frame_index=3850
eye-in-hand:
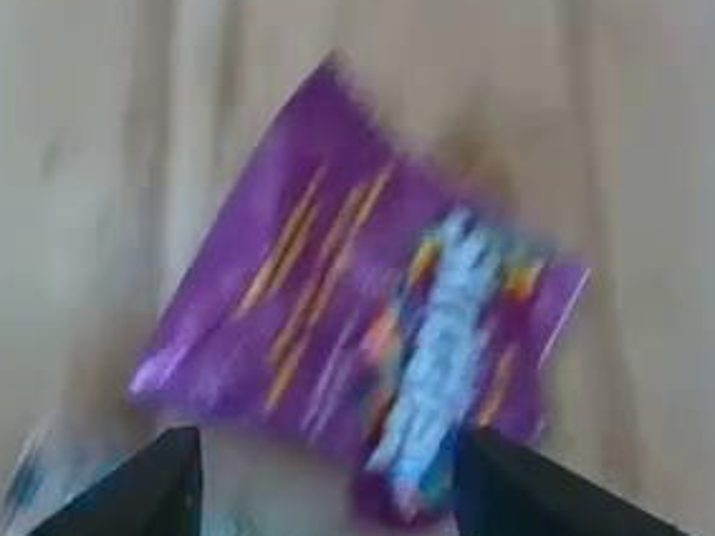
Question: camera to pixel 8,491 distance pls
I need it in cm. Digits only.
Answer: 12.9

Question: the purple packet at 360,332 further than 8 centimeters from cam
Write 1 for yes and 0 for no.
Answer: 1

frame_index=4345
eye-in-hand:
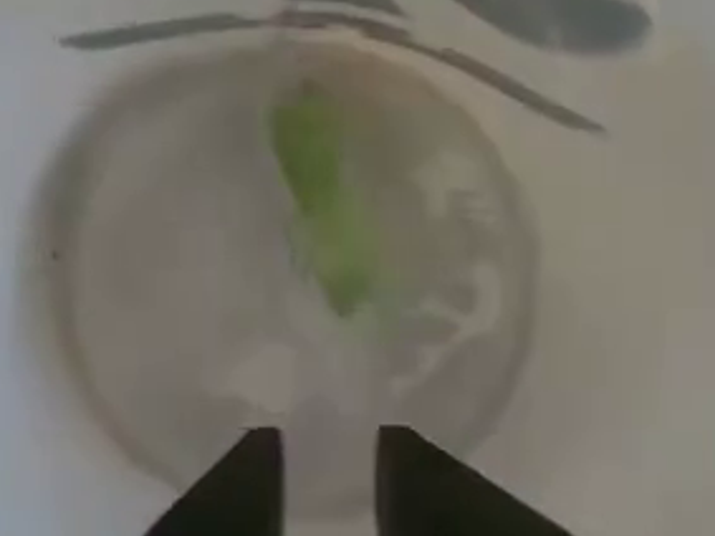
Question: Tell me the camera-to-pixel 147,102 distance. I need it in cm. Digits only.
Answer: 16.8

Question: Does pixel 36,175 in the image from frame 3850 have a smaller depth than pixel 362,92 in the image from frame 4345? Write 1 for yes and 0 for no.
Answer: 1

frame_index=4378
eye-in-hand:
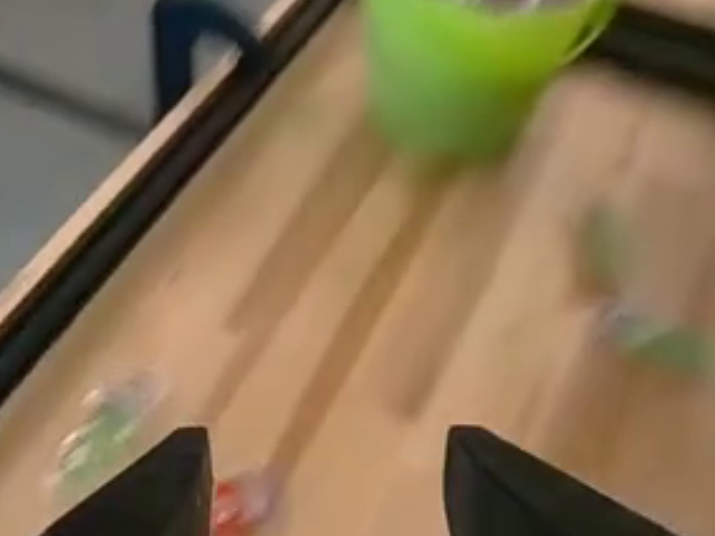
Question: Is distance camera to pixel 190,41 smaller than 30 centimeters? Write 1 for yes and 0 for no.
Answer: 0

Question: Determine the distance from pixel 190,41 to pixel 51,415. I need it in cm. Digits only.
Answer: 28.8

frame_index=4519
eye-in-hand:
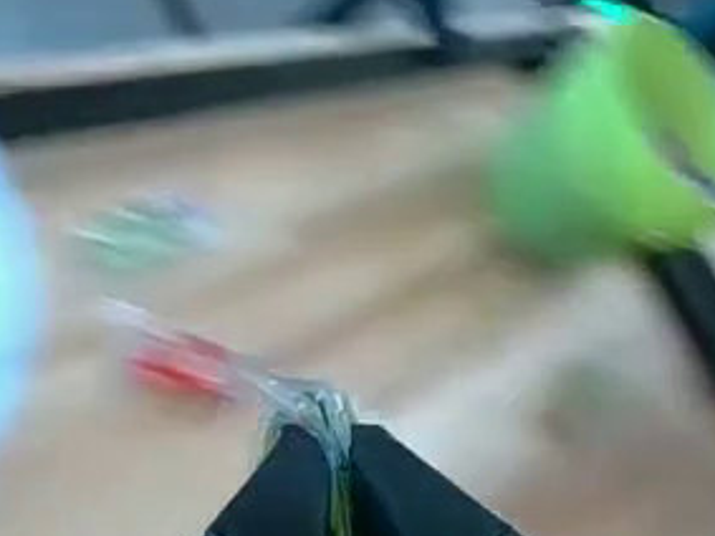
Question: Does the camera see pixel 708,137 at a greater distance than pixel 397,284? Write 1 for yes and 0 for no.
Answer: 1

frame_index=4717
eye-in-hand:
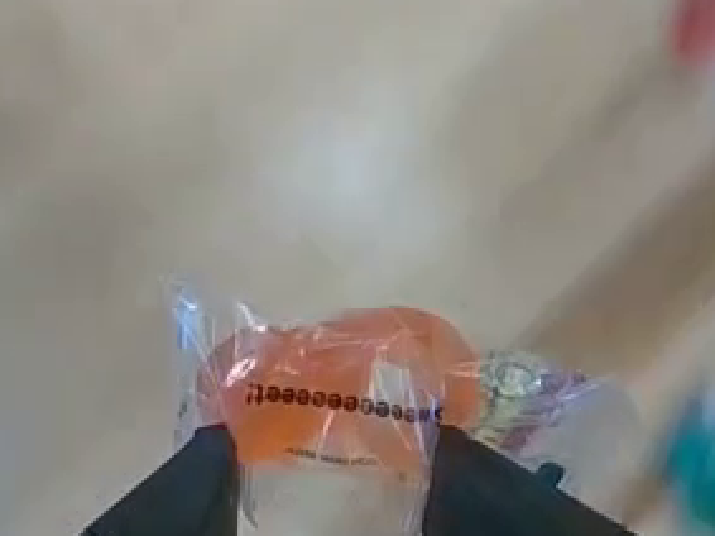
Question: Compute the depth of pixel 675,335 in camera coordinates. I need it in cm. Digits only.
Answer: 30.6

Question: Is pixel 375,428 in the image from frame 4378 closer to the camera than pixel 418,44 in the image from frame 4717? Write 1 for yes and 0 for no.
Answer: 0

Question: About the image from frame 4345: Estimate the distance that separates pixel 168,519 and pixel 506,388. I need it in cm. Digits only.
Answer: 12.3

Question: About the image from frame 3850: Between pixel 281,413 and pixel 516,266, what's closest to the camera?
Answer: pixel 281,413

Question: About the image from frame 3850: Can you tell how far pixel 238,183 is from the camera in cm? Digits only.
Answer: 15.6

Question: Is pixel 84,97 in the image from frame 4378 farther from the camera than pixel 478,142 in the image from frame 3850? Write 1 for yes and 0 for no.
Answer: 1

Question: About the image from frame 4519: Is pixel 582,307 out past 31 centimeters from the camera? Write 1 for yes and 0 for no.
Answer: 1

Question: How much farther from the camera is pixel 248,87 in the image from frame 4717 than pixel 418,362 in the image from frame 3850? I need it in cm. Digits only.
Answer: 9.3

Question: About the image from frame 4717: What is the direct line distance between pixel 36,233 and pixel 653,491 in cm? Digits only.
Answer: 23.0

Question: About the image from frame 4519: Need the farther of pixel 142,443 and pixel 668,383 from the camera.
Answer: pixel 668,383

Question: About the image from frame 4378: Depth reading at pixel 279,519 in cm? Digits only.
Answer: 36.3

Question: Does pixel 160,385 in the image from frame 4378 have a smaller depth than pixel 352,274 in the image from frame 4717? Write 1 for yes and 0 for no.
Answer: 0

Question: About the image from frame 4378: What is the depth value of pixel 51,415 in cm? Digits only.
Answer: 37.9

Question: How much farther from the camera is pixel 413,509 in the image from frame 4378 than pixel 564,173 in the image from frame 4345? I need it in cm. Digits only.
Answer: 20.4

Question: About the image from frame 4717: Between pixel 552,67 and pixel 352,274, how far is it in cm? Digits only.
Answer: 9.9

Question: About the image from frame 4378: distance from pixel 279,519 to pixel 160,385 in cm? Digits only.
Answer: 9.1

